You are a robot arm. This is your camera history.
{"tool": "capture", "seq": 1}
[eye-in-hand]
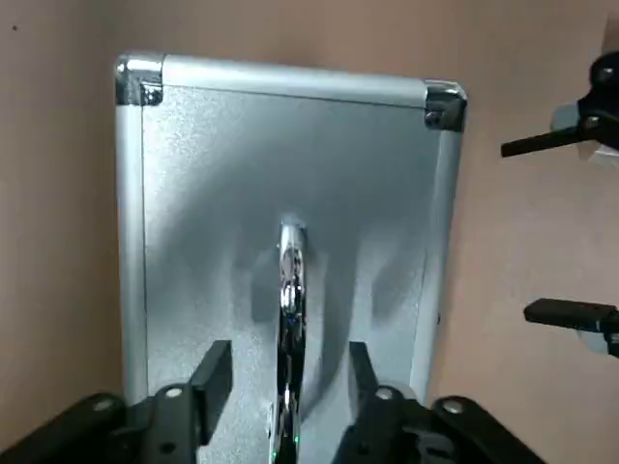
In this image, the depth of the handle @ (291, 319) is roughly 142 millimeters.
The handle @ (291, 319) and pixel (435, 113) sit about 103 millimeters from each other.
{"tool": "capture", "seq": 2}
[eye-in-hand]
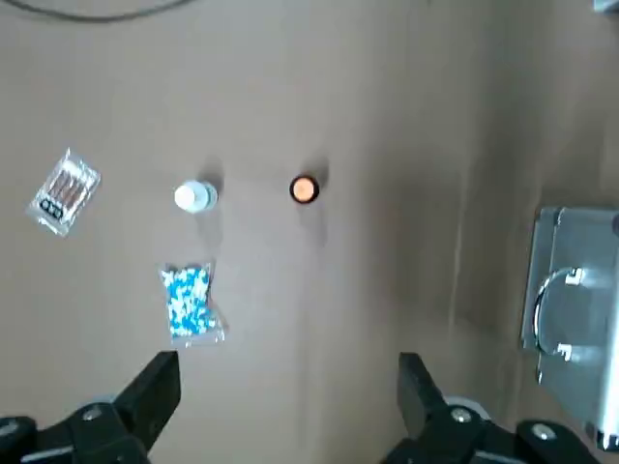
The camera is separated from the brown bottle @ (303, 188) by 531 millimeters.
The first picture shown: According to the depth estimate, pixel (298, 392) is 145 millimeters from the camera.
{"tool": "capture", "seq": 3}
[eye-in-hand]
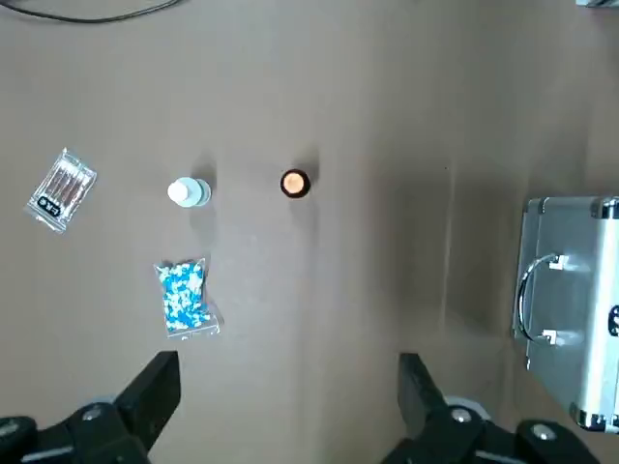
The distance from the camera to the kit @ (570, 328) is 439 millimeters.
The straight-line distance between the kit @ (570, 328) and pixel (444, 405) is 433 millimeters.
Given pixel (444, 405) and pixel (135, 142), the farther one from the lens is pixel (135, 142).
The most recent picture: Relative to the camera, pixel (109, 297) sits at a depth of 664 millimeters.
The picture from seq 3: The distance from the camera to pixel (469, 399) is 678 millimeters.
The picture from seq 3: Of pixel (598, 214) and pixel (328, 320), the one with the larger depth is pixel (328, 320).
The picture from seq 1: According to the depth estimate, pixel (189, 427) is 89 millimeters from the camera.
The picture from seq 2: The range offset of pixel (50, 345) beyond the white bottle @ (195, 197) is 120 millimeters.
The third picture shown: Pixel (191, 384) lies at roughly 680 millimeters from the camera.
